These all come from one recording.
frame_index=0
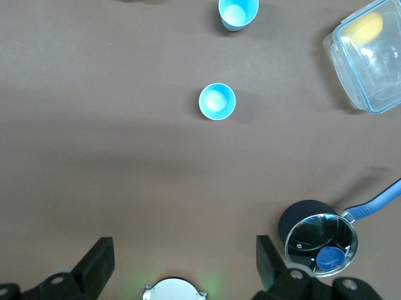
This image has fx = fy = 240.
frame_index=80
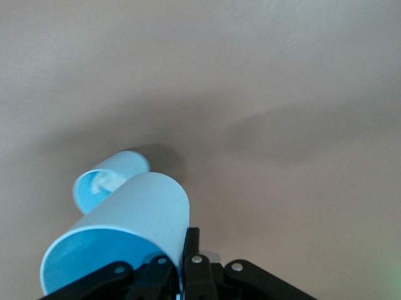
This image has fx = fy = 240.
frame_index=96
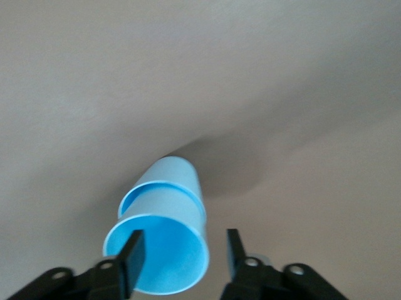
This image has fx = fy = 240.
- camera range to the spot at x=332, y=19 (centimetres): 22.4
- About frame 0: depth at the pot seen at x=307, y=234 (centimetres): 56.8
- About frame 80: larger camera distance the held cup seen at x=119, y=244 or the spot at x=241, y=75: spot at x=241, y=75
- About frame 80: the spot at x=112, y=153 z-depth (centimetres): 34.1
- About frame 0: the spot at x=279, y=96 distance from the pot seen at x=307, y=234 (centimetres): 33.4
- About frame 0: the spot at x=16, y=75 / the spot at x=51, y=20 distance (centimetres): 16.1
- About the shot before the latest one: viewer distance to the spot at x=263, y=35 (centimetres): 27.0
